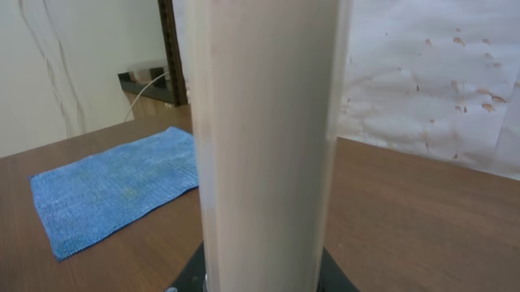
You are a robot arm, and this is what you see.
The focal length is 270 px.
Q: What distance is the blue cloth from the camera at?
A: 40.9 cm
